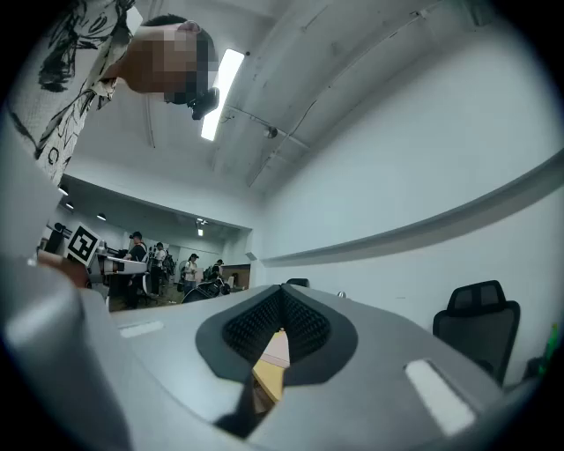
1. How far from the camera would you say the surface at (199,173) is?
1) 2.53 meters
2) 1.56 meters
1) 2.53 meters
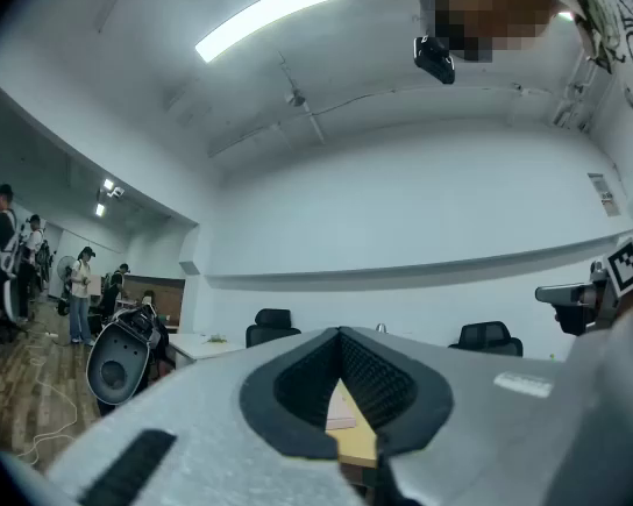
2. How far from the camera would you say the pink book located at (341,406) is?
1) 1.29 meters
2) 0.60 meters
2) 0.60 meters
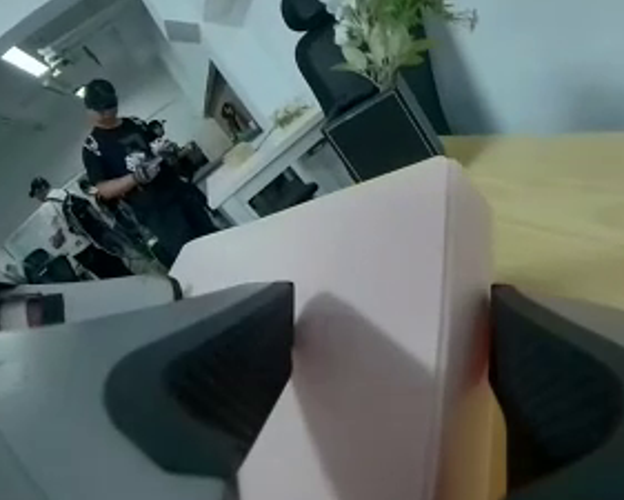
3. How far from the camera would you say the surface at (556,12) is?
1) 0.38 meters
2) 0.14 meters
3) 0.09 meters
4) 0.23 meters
1) 0.38 meters
